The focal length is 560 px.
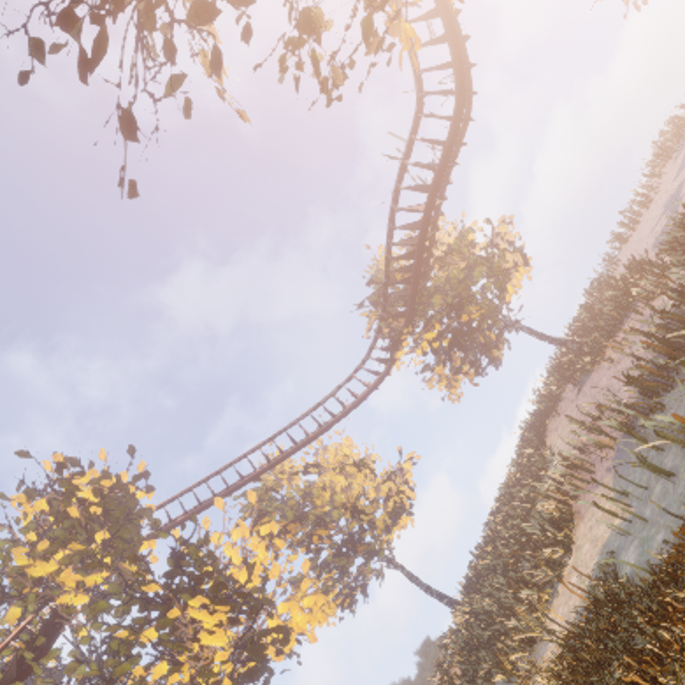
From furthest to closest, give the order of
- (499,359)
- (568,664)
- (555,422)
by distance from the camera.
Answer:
(499,359) > (555,422) > (568,664)

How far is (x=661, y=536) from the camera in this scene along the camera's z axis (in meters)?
9.62

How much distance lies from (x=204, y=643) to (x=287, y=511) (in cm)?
1098

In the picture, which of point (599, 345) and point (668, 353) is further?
point (599, 345)

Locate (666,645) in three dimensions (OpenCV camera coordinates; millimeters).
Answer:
(3976, 3767, 6888)

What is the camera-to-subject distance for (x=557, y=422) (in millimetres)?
28186

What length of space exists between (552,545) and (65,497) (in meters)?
18.4

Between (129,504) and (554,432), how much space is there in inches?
792

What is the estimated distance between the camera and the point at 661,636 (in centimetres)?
723

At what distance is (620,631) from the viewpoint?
9197 mm

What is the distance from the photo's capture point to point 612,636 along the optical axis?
877 centimetres

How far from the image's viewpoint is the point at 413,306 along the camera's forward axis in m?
27.5

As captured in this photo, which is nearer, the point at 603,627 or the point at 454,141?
the point at 603,627

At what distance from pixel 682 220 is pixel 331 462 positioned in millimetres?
21515

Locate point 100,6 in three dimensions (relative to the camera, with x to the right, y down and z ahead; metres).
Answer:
(-2.63, -3.60, 6.21)

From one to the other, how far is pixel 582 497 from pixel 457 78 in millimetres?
14253

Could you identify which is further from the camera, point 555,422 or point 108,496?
point 555,422

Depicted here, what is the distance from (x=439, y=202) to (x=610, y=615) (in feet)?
55.1

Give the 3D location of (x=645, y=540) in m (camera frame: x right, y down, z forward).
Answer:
(5.51, 3.66, 10.33)

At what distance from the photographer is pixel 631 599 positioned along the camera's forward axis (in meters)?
8.74

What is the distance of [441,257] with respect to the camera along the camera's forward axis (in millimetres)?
29785

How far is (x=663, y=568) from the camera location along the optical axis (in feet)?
25.7

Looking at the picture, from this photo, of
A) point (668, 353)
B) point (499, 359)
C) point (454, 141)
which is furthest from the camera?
point (499, 359)
